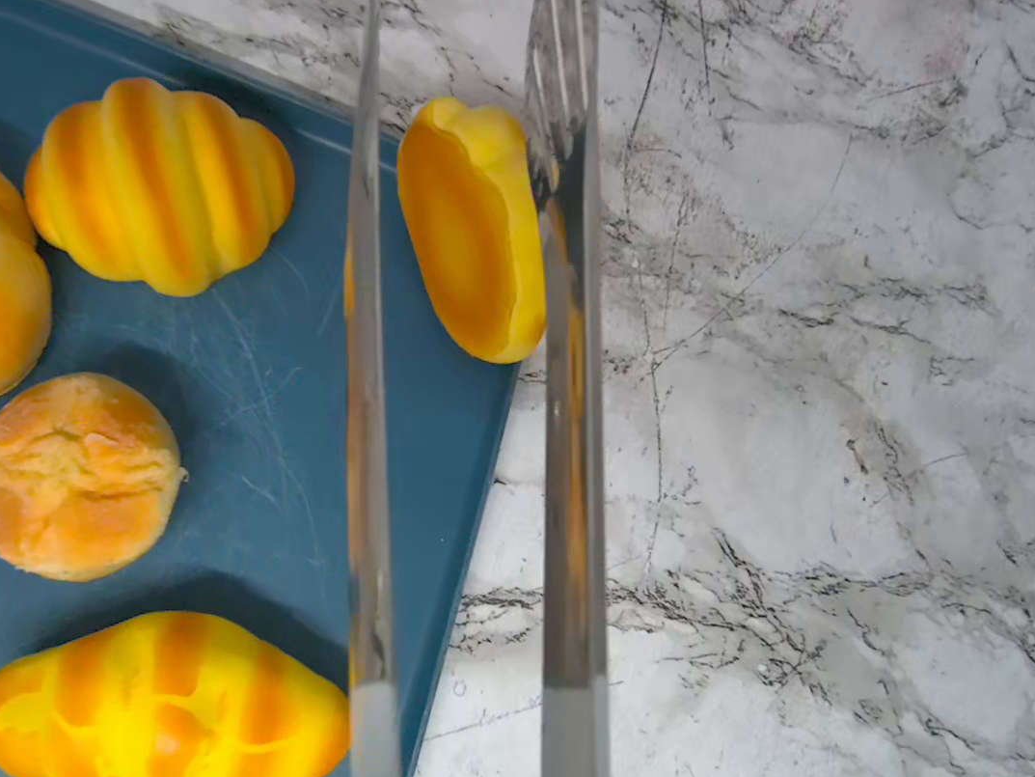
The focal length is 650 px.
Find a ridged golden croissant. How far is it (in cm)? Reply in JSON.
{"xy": [160, 180], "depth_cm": 21.9}
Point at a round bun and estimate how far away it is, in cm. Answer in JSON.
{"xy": [76, 470], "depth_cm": 21.6}
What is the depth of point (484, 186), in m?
0.230
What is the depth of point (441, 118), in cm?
23.5
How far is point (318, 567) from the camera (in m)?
0.266
